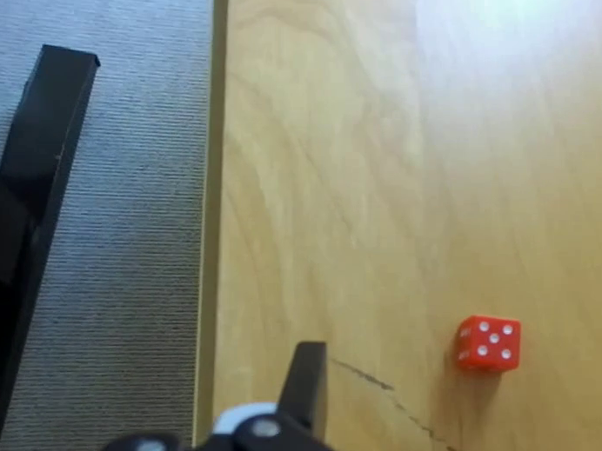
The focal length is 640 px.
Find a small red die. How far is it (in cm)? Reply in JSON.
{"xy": [487, 347], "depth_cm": 19.5}
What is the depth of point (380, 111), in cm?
22.3
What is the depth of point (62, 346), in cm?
93.5
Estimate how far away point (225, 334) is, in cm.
19.9
